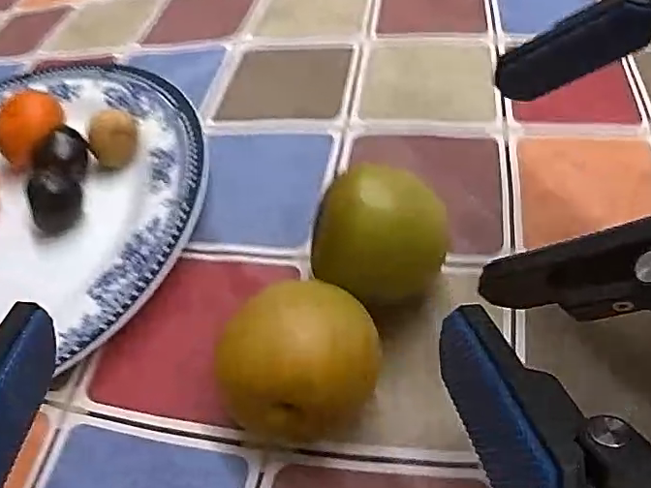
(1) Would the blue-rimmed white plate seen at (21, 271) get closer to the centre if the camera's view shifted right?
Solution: no
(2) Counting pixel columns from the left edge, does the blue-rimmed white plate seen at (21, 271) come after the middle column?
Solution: no
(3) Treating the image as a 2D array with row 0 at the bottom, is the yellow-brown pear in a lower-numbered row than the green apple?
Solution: yes
